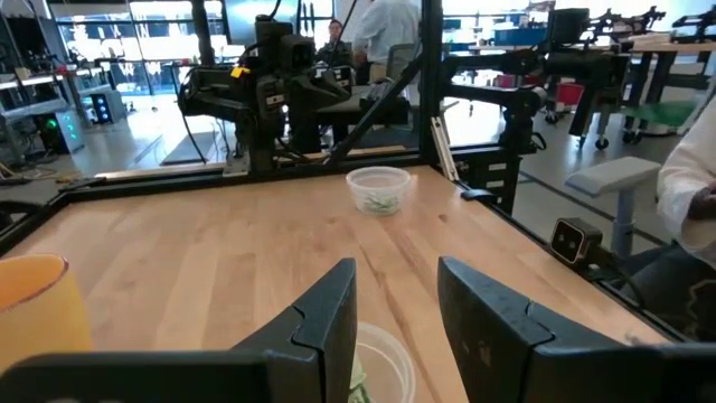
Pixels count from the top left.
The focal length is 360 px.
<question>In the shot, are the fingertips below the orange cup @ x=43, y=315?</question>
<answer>No.</answer>
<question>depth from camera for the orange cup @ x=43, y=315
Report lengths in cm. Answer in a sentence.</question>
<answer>The depth of the orange cup @ x=43, y=315 is 25.7 centimeters.</answer>
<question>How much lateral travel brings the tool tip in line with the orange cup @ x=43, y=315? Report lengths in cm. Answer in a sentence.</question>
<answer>Lining my fingers up with the orange cup @ x=43, y=315 takes a sideways move of 23.9 centimeters left.</answer>
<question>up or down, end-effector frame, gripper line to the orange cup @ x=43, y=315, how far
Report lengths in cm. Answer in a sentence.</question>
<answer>Viewed through the wrist-mounted camera, the orange cup @ x=43, y=315 is displaced vertically from the gripper's boresight by 10.6 centimeters down.</answer>
